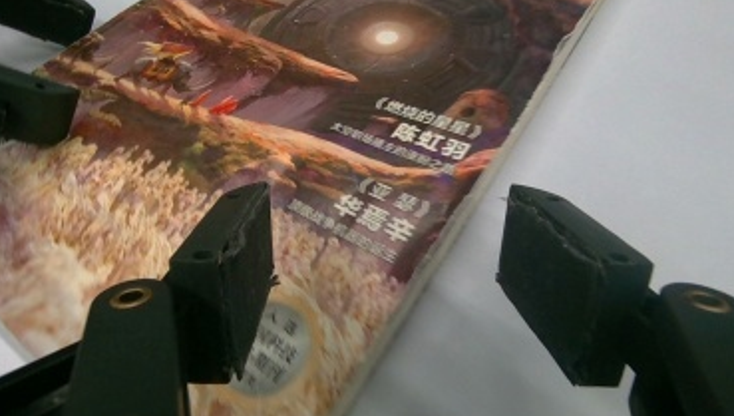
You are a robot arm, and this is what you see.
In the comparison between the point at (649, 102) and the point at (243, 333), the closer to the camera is the point at (243, 333).
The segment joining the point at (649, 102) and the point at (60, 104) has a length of 205 millimetres.
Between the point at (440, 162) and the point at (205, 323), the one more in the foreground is the point at (205, 323).
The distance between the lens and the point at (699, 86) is 162 millimetres.
